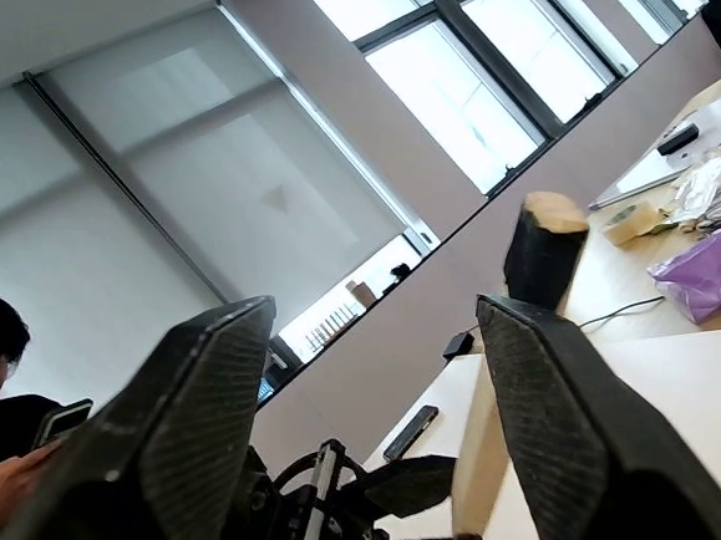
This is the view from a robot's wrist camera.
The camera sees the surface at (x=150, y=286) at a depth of 75.0 in.
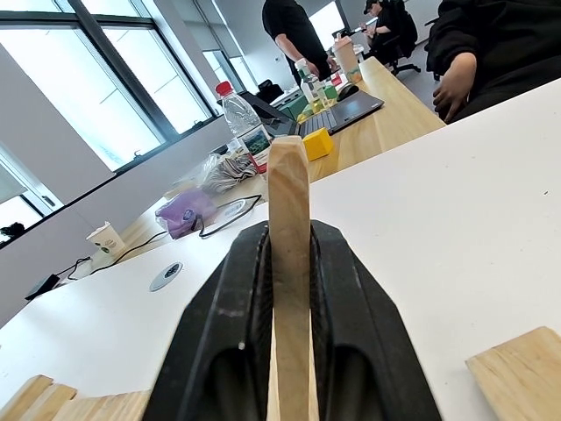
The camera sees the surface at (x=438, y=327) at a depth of 6.0 in.
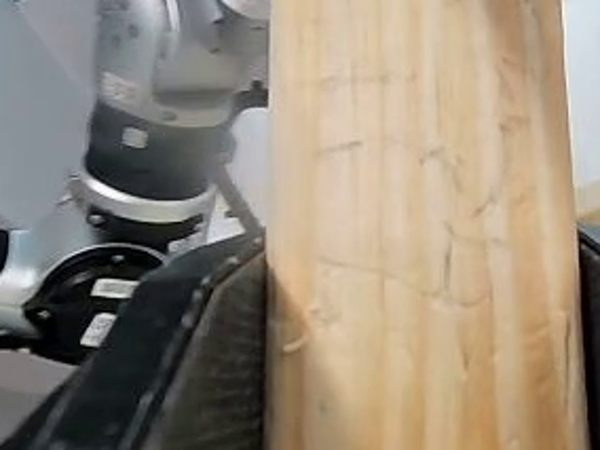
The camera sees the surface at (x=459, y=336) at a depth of 3.1 in.
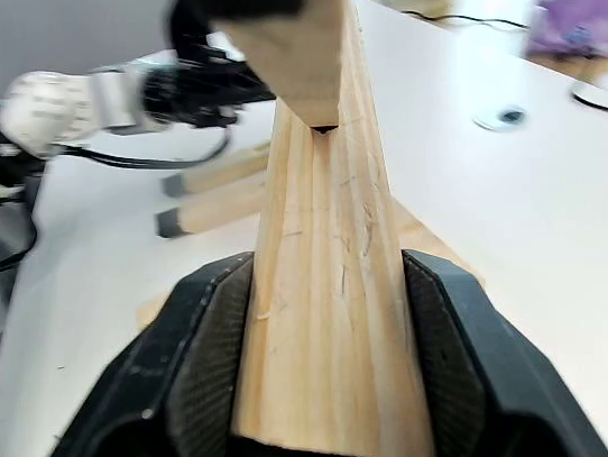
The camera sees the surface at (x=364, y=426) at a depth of 2.6 in.
